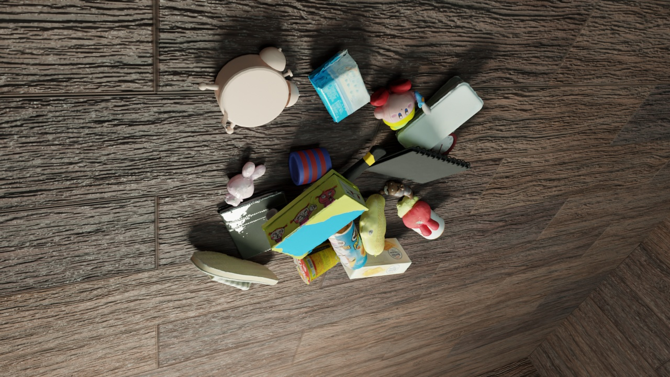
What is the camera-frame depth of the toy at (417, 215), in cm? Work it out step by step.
Opposite edges: (401, 199), (439, 236)
Actual span across the line of sight ≈ 15.2 cm
Span in the image = √((439 - 401)² + (236 - 199)²) = 53 px
Focal length ≈ 480 px
Depth = focal length · actual span / span in the image = 480 · 15.2 / 53 = 137.7 cm
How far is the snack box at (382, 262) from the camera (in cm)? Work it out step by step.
Opposite edges: (349, 278), (403, 249)
Actual span across the line of sight ≈ 18.7 cm
Span in the image = √((403 - 349)² + (278 - 249)²) = 61 px
Depth = focal length · actual span / span in the image = 480 · 18.7 / 61 = 147.1 cm
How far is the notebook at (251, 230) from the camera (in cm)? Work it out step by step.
Opposite edges: (223, 222), (287, 201)
Actual span across the line of sight ≈ 16.6 cm
Span in the image = √((287 - 223)² + (222 - 201)²) = 67 px
Depth = focal length · actual span / span in the image = 480 · 16.6 / 67 = 118.9 cm
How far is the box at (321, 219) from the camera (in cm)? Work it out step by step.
Opposite edges: (272, 250), (355, 185)
Actual span across the line of sight ≈ 24.3 cm
Span in the image = √((355 - 272)² + (250 - 185)²) = 105 px
Depth = focal length · actual span / span in the image = 480 · 24.3 / 105 = 111.1 cm
